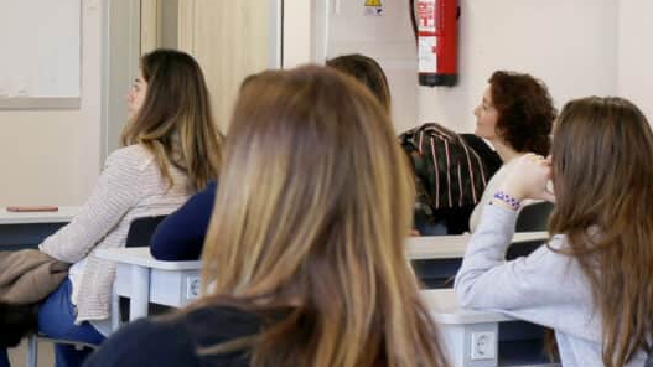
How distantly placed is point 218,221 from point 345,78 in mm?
194

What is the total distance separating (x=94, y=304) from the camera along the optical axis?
4.99m

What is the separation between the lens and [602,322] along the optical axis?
3.43 metres

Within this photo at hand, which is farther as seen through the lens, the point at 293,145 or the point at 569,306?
the point at 569,306

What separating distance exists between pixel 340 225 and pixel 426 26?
574 cm

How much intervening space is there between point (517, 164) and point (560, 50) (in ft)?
9.93

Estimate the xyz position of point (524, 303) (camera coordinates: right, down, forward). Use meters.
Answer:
(0.39, 0.24, 3.55)

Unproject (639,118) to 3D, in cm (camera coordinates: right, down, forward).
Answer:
(60, -13, 348)

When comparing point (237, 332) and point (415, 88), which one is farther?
point (415, 88)

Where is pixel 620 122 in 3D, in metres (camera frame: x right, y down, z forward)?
(0.56, -0.12, 3.46)

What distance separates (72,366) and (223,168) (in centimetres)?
373

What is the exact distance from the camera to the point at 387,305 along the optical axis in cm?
175

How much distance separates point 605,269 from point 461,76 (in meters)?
4.11

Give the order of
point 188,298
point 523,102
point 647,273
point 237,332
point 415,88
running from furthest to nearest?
point 415,88 > point 523,102 > point 188,298 > point 647,273 > point 237,332

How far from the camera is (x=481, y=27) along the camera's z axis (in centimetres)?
732

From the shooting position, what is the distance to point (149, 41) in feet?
28.4

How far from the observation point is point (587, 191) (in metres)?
3.47

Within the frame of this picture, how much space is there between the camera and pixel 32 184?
877 centimetres

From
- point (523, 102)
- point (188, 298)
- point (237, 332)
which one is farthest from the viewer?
point (523, 102)

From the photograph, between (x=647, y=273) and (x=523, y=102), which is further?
(x=523, y=102)

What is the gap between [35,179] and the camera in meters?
8.77

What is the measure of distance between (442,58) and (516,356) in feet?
11.7

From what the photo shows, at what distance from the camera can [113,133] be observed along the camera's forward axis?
28.4 ft
